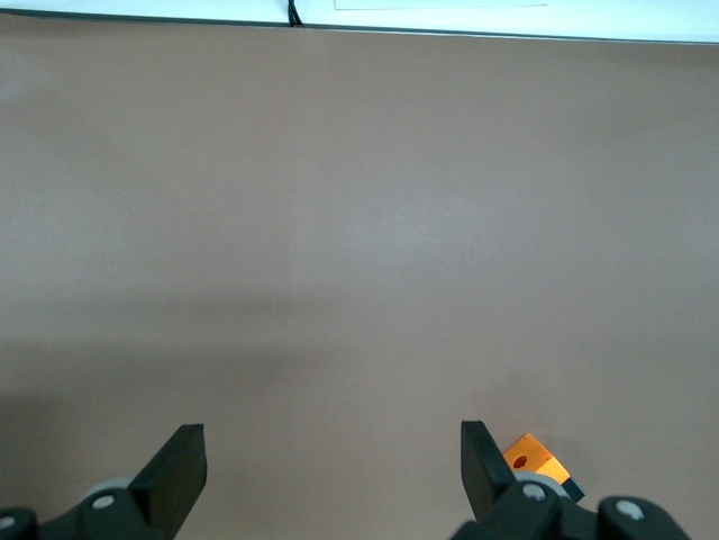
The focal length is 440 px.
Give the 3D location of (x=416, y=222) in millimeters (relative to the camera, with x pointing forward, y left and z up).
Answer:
(582, -72, 66)

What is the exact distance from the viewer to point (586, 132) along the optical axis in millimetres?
589

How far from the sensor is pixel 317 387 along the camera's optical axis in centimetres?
58.3

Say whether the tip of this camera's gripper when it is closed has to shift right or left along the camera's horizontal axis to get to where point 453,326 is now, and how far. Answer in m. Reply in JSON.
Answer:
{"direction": "right", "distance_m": 0.134}

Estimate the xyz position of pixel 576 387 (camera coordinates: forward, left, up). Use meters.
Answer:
(0.597, -0.297, -0.160)

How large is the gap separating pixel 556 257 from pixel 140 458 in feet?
2.04

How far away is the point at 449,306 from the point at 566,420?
229mm

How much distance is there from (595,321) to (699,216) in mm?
206

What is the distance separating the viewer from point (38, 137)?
55.9 centimetres

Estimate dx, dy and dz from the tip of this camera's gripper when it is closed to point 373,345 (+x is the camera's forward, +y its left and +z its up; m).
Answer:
(0.420, -0.026, -0.040)

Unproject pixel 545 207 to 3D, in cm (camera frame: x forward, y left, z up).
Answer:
(58.9, -24.9, 8.7)

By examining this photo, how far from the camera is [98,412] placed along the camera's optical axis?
570 millimetres

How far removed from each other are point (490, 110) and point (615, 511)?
0.57m

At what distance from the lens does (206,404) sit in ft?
1.89

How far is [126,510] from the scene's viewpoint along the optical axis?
0.10m

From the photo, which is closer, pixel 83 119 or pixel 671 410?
pixel 83 119

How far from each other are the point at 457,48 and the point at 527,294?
0.34 metres

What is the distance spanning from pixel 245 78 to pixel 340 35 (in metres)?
0.14

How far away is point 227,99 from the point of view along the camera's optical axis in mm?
567

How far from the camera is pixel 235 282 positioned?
1.884 ft

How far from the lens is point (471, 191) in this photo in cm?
58.4

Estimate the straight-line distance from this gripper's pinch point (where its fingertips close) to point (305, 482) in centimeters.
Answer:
48.2

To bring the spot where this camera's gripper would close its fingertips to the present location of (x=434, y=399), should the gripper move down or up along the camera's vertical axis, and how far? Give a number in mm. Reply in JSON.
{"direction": "down", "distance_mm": 114}
